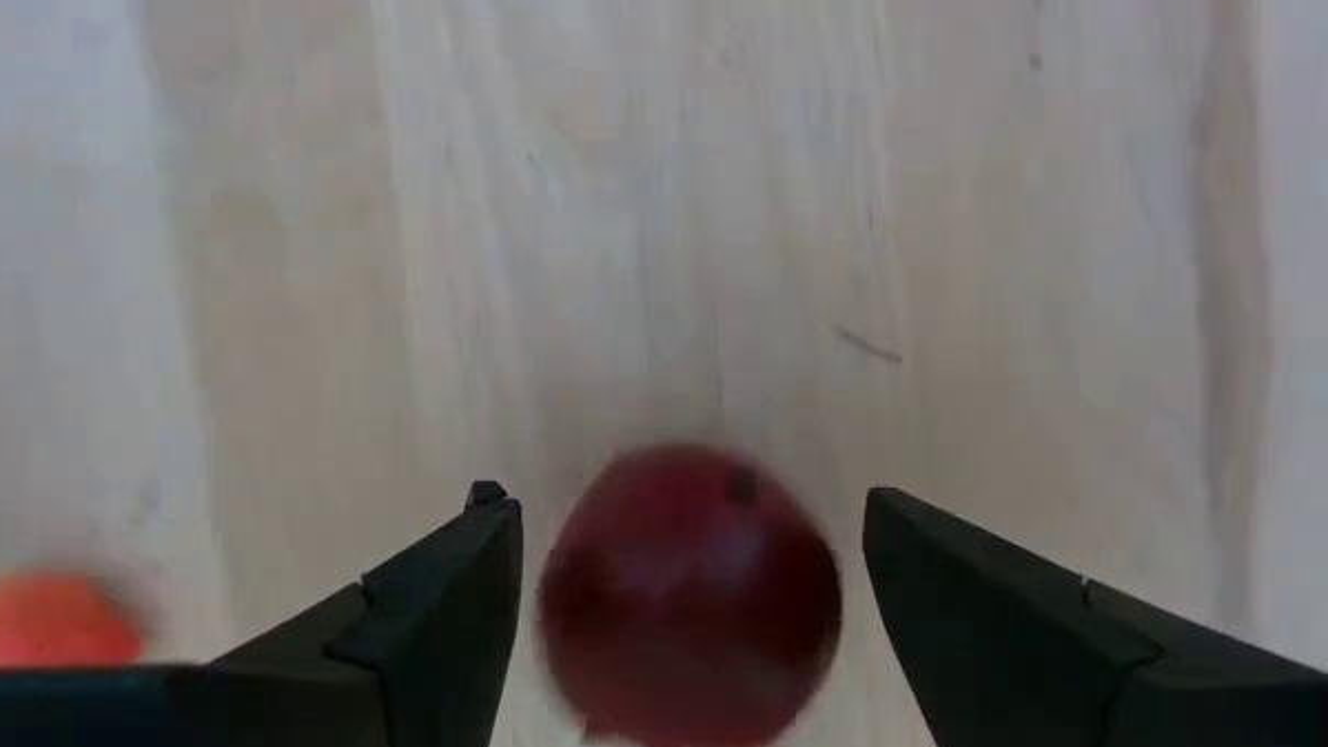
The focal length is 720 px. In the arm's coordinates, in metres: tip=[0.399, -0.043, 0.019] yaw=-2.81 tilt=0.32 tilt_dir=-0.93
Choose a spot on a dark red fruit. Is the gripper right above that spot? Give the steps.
Dark red fruit: pixel (688, 599)
Going straight down, the gripper lands at: (690, 513)
Offset right in the image ≈ 0.000 m
Offset up in the image ≈ -0.009 m
Image right, in the arm's axes = (cos(yaw), sin(yaw)) = (cos(-2.81), sin(-2.81)) = (-0.946, -0.326)
Image up, in the arm's axes = (-sin(yaw), cos(yaw)) = (0.326, -0.946)
Move = offset right × image right + offset up × image up = 0.000 × (-0.946, -0.326) + (-0.009) × (0.326, -0.946) = (-0.003, 0.009) m
Target = tip + move = (0.399, -0.043) + (-0.003, 0.009) = (0.396, -0.034) m
Length of the move = √((-0.003)² + 0.009²) = 0.009 m
Lined up (within 0.02 m)? 0.009 < 0.02, so yes
